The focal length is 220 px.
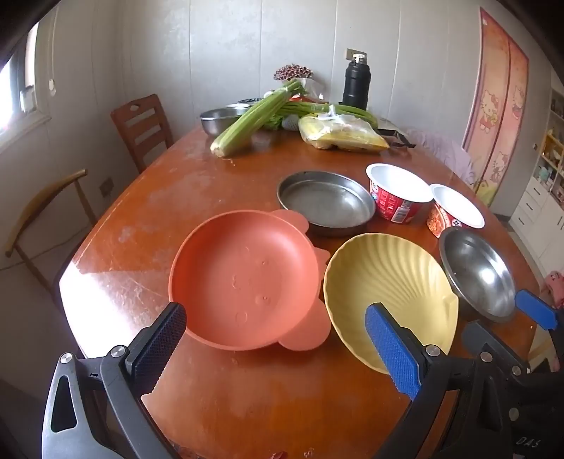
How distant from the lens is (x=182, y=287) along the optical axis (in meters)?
0.180

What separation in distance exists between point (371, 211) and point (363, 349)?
7.62 inches

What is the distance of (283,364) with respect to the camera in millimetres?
153

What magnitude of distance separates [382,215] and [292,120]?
0.418 m

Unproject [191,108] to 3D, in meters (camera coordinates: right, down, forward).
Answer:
(-0.510, -0.778, 1.033)

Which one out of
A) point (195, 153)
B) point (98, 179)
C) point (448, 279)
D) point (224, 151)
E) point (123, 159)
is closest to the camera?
point (448, 279)

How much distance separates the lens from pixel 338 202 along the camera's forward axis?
313 millimetres

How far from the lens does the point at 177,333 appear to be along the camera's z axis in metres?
0.096

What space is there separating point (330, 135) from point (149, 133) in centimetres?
110.0

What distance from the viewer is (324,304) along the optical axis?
0.163m

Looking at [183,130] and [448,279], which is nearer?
[448,279]

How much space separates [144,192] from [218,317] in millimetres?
292

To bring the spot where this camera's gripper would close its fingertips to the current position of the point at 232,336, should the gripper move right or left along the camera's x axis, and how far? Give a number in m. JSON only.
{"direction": "left", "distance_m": 0.037}

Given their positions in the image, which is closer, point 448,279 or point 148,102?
point 448,279

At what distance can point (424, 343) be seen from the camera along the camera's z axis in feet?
0.484

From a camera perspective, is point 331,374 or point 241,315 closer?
point 331,374

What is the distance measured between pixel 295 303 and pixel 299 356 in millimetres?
46

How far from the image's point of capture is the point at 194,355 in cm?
15.4

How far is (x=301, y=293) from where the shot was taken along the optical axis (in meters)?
0.183

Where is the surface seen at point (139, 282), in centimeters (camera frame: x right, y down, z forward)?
(-15.2, 4.5, 20.1)

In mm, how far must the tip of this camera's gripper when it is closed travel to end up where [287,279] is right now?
77

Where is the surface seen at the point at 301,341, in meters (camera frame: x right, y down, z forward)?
(0.016, 0.070, 0.141)

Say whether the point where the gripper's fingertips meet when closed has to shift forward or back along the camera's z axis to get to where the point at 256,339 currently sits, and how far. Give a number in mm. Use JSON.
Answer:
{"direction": "forward", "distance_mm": 26}

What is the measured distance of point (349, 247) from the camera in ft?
0.669

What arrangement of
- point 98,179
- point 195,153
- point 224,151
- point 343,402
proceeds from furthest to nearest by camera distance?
point 98,179 > point 195,153 > point 224,151 > point 343,402

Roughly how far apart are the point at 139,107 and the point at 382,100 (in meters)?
1.389

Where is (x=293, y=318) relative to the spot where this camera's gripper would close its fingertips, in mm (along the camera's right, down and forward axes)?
(12, 25, 31)
